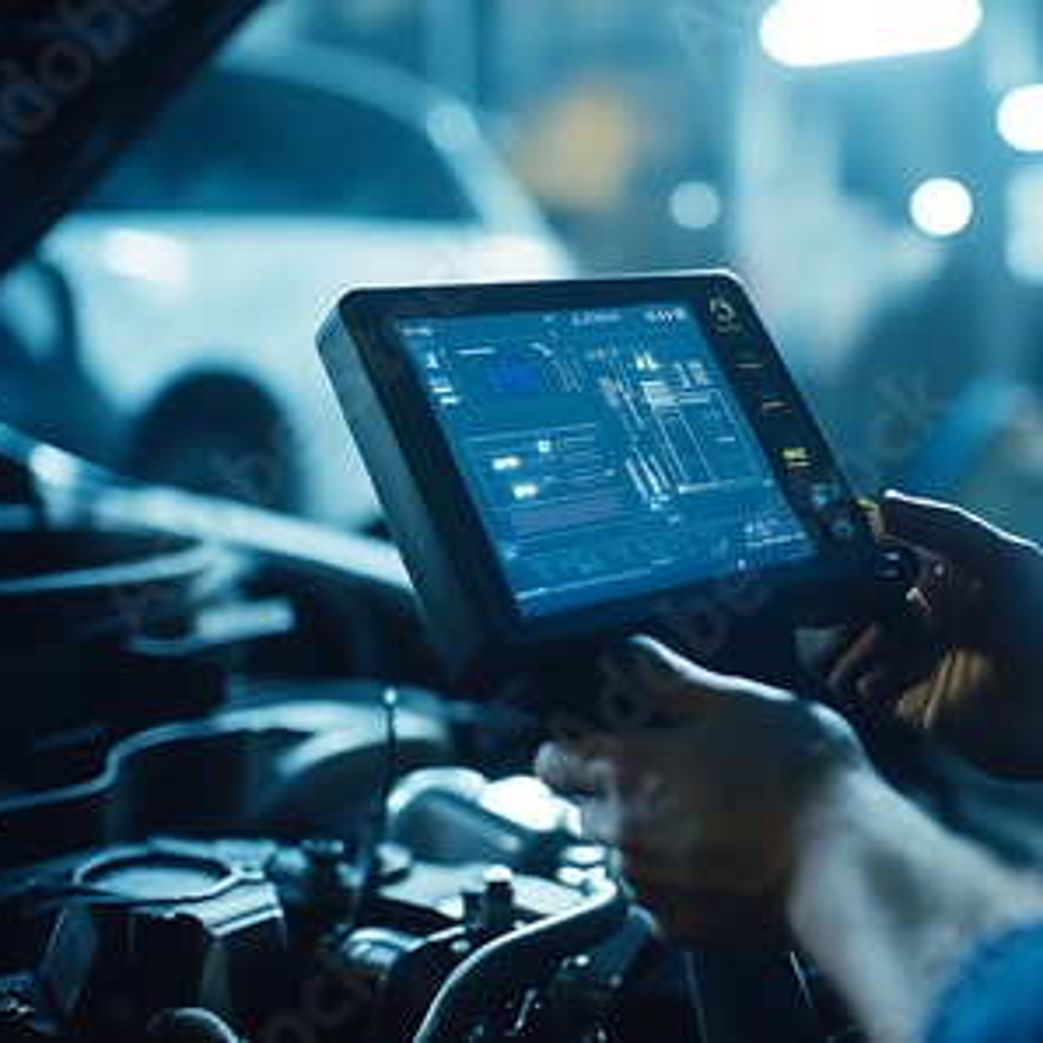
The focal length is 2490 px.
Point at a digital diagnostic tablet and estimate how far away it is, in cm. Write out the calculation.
Location: (593, 463)
Endpoints: (334, 386), (873, 540)
Size in the image = √((873 − 334)² + (540 − 386)²) = 561 px
True size ≈ 24.5 cm
Distance from the camera = focal length × true size / size in the image = 2490 × 24.5 / 561 = 108.7 cm
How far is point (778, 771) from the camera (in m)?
0.949
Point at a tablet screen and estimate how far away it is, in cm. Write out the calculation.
Location: (600, 449)
Endpoints: (393, 320), (789, 561)
Size in the image = √((789 − 393)² + (561 − 320)²) = 464 px
True size ≈ 20.4 cm
Distance from the camera = focal length × true size / size in the image = 2490 × 20.4 / 464 = 109.5 cm
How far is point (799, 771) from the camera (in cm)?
94.8
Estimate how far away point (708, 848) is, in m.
0.952
